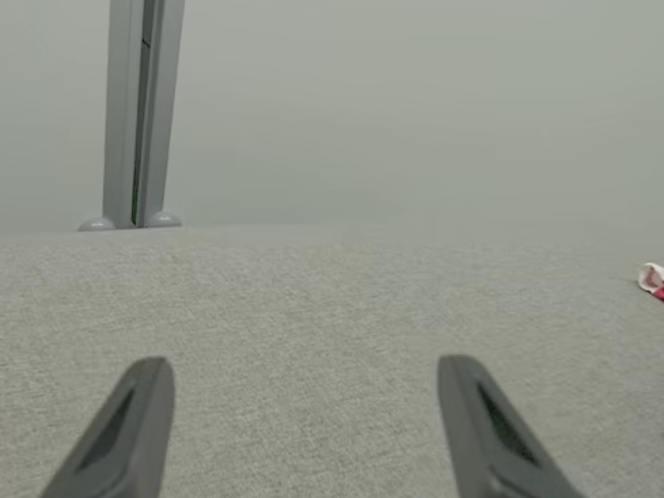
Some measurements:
Please report the distance between the lens and point 439,235. Report lengths in inches. A rough figure will do. Tell me briefly.

19 inches or so.

Which one's nearer, point 357,204 or point 4,353? Tell me briefly.

Point 4,353 is nearer.

Report the depth value at point 414,137. Report lengths in inches. A rough figure will do. Tell me briefly.

About 33 inches from the camera.

At what distance from the camera does point 391,83 appear? Report lengths in inches. A rough figure will do. Tell me briefly.

Around 31 inches.

Please tell me the depth of point 349,372 as seen from the camera. Report lengths in inches. A rough figure will do. Tell me briefly.

The camera is 11 inches from point 349,372.

depth of point 618,220
Report lengths in inches. A rough figure will do. Tell me briefly.

That's 43 inches.

